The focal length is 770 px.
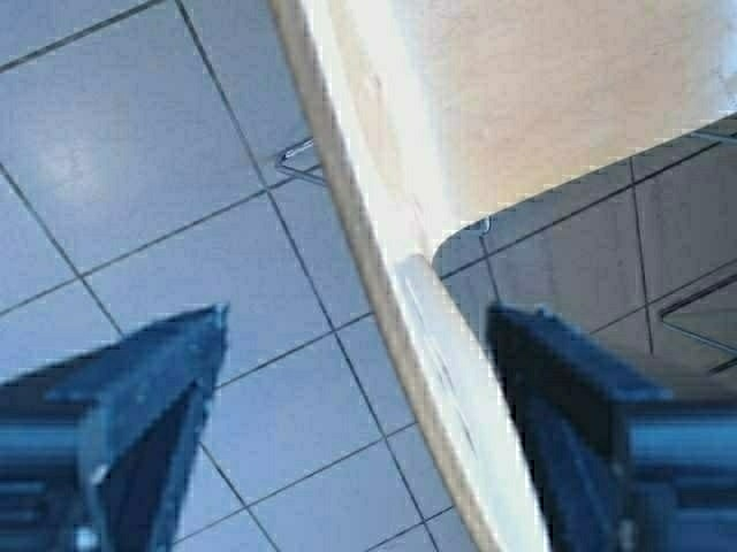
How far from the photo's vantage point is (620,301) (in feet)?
4.287

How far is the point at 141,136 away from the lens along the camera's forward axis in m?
0.920

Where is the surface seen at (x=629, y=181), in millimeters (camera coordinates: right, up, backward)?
(400, 181, -1165)

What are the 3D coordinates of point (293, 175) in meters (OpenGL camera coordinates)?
(-0.100, 0.164, -1.004)

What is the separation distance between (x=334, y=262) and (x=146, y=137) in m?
0.317

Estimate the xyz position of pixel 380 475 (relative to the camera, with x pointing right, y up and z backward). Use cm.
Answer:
(2.1, -32.1, -137.7)

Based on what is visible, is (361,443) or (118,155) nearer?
(118,155)

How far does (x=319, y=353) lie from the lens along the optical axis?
118.4 cm

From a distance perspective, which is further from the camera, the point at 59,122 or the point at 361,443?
the point at 361,443

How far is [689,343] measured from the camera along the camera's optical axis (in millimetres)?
1422

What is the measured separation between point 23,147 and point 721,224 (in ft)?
3.515

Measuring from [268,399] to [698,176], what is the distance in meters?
0.768

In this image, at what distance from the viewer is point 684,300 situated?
1.356 metres

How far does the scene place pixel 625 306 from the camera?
1.317m

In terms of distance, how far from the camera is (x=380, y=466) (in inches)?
53.65

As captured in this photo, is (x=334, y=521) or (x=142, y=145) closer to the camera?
(x=142, y=145)

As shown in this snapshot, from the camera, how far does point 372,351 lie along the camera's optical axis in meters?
1.208

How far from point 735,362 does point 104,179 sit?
122.0 cm

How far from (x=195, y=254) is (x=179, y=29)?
299 millimetres

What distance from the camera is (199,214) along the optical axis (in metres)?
0.999

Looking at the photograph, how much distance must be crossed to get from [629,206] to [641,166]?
6.8cm
